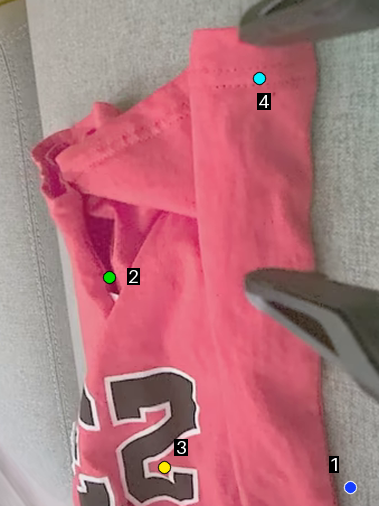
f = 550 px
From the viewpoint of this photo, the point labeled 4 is 0.154m away.
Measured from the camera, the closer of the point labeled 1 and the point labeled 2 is the point labeled 1.
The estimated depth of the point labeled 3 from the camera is 0.279m.
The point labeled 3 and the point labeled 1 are 0.108m apart.
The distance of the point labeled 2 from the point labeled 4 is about 0.141m.
